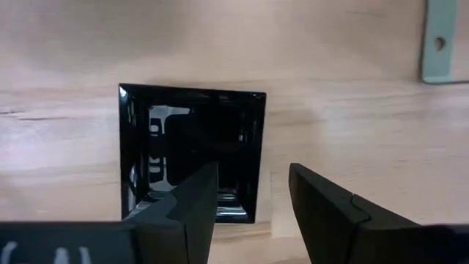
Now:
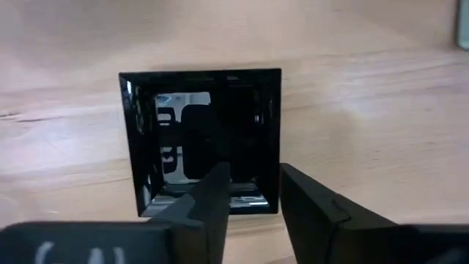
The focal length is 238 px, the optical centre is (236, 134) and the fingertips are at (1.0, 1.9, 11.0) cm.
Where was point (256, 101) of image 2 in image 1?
[243, 119]
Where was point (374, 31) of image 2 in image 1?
[351, 62]
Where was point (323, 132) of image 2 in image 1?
[301, 147]
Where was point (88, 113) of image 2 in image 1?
[85, 116]
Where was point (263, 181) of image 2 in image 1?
[243, 193]
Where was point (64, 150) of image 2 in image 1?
[58, 151]
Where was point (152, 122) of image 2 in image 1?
[144, 132]
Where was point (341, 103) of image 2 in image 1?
[318, 121]
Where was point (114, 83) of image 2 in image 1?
[113, 90]
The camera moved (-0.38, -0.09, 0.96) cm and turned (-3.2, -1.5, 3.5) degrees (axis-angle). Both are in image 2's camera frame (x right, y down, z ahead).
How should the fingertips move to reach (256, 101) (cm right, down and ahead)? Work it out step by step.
Match in image 1: (243, 119)
Lens distortion: small
Without the rotation = (243, 119) rotated by (3.2, 1.5, -3.5) degrees = (248, 105)
Disparity in x = 248 − 256 = -8 px, too small to triangulate
Depth ≈ 10.8 cm
Right of the camera = (x − centre x) × depth ÷ focal length = (256 − 236) × 10.8 ÷ 238 = 0.9 cm
Down from the camera = (y − centre y) × depth ÷ focal length = (101 − 134) × 10.8 ÷ 238 = -1.5 cm
From the fingertips = (right, down, depth) − fingertips = (0.9, -1.5, 10.8) − (1.0, 1.9, 11.0) = (-0.1, -3.4, -0.2) cm
Between the fingers? no
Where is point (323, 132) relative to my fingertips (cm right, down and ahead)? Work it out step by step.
Match in image 1: (301, 147)
Lens distortion: small
Without the rotation = (301, 147) rotated by (3.2, 1.5, -3.5) degrees = (308, 130)
Disparity in x = 308 − 323 = -15 px
Pixels from centre = 308 − 236 = 72 px
Depth = (focal length × move right − pixels from centre × move ahead) ÷ disparity = (238 × (-0.38) − 72 × 0.96) ÷ (-15) = (-90.44 − 69.12) ÷ (-15) = -159.56 ÷ (-15) = 10.6 cm
Right of the camera = (x − centre x) × depth ÷ focal length = (323 − 236) × 10.6 ÷ 238 = 3.9 cm
Down from the camera = (y − centre y) × depth ÷ focal length = (132 − 134) × 10.6 ÷ 238 = -0.1 cm
From the fingertips = (right, down, depth) − fingertips = (3.9, -0.1, 10.6) − (1.0, 1.9, 11.0) = (2.9, -2.0, -0.4) cm
Between the fingers? no
